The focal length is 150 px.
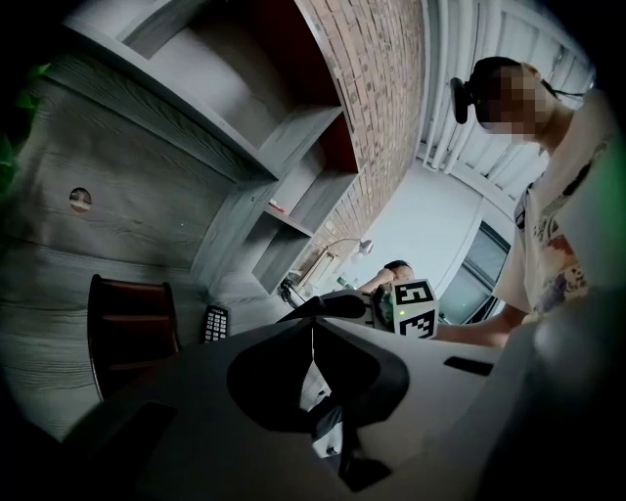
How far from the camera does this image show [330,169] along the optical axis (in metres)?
0.509

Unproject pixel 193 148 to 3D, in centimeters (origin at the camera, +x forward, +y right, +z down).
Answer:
(19.7, -21.8, -18.6)

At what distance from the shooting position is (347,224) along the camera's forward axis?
1115 mm

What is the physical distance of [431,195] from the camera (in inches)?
59.36

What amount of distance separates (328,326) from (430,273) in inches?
74.79

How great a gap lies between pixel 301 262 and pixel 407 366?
0.880m

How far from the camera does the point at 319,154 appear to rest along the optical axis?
460 mm

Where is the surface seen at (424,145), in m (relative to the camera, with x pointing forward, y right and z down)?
(1.478, 1.534, -1.413)

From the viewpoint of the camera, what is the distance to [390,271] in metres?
0.781

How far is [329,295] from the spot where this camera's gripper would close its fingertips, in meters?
0.151

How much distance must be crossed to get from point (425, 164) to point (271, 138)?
2.049 metres

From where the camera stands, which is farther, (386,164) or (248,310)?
(386,164)

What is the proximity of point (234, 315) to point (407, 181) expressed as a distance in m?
2.228

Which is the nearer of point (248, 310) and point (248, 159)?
point (248, 159)

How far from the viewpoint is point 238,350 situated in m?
0.050

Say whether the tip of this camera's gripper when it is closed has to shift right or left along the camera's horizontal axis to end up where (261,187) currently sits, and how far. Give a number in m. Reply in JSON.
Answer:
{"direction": "left", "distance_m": 0.108}

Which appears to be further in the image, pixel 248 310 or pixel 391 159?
pixel 391 159

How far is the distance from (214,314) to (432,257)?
6.491 feet

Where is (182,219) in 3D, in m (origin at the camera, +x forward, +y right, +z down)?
(0.271, -0.294, -0.066)

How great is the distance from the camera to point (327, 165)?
0.517 metres

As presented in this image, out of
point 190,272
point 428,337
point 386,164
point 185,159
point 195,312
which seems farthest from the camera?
point 386,164

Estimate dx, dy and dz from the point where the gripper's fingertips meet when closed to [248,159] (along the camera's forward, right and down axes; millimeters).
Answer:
(129, -125, -221)

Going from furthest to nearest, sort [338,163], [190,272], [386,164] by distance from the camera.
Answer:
[386,164] > [338,163] > [190,272]

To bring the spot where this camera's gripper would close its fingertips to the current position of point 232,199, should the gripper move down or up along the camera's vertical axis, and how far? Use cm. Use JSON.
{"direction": "up", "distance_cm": 16.9}

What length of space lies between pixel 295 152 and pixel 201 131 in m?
0.182

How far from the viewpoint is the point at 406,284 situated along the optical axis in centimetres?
21.0

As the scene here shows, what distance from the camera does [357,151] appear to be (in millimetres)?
620
